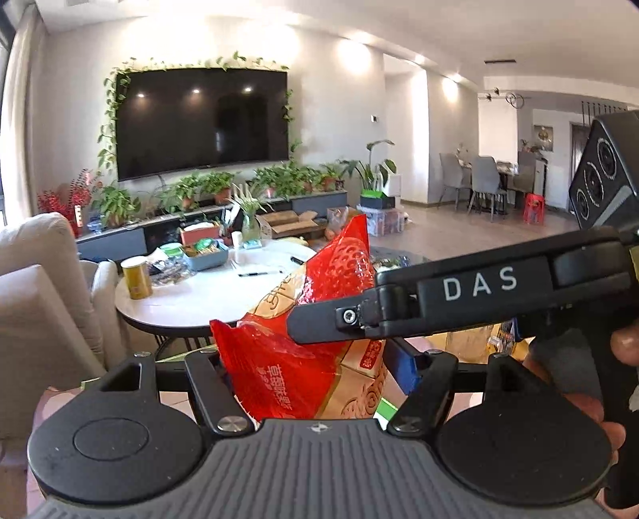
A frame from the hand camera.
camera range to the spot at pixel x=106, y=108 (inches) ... 65.9
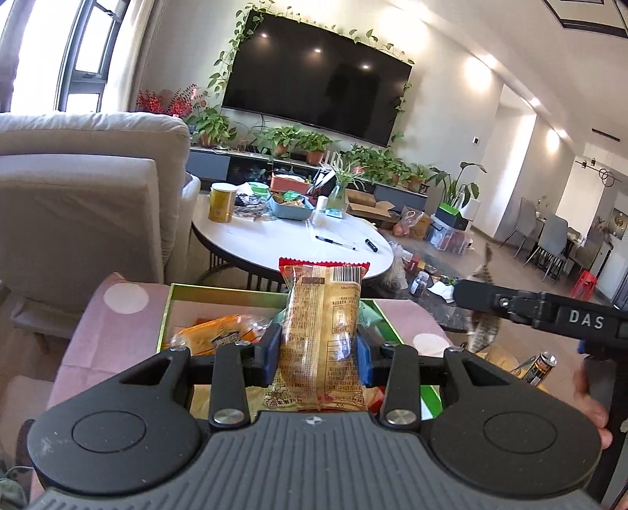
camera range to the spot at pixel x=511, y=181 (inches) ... 140.4
